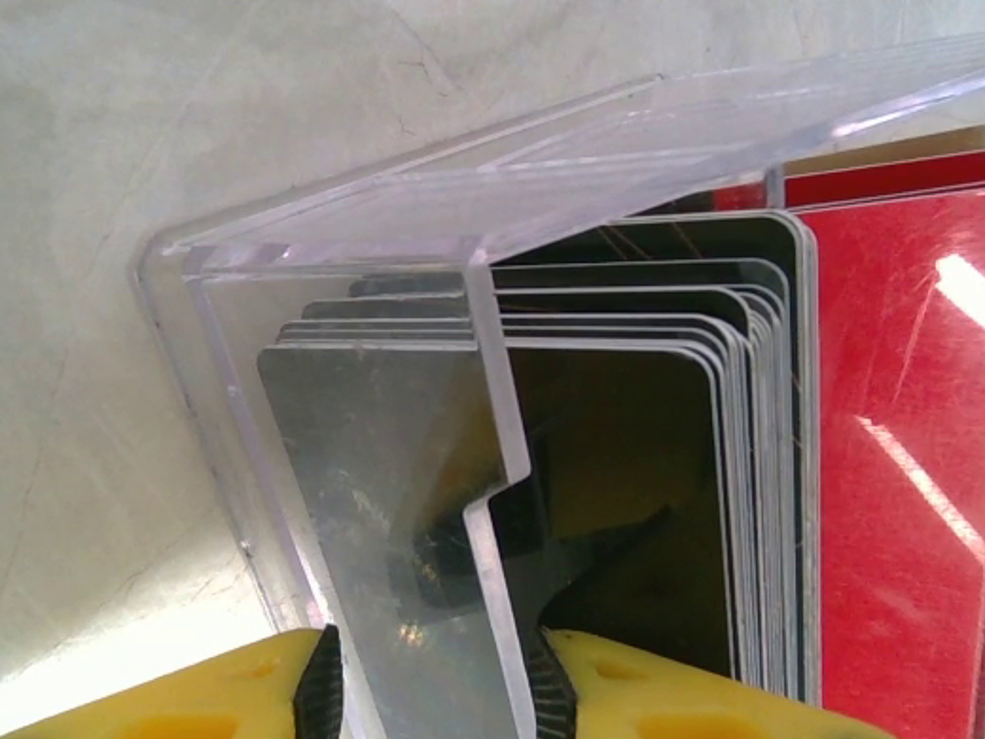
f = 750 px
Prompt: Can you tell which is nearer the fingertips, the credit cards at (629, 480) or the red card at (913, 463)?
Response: the credit cards

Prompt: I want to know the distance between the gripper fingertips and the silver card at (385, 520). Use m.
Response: around 0.021 m

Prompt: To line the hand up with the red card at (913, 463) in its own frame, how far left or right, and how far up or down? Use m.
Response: right: 0.060 m; up: 0.023 m

